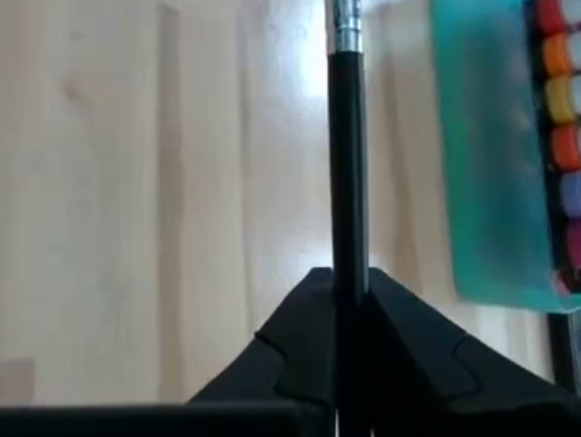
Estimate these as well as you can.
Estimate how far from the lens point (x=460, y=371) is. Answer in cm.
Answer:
6.5
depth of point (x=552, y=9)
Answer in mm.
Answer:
369
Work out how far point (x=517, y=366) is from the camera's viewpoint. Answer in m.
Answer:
0.067
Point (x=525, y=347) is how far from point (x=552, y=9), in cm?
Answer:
26.3
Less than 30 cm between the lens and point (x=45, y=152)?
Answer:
yes
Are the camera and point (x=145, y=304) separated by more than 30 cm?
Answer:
no
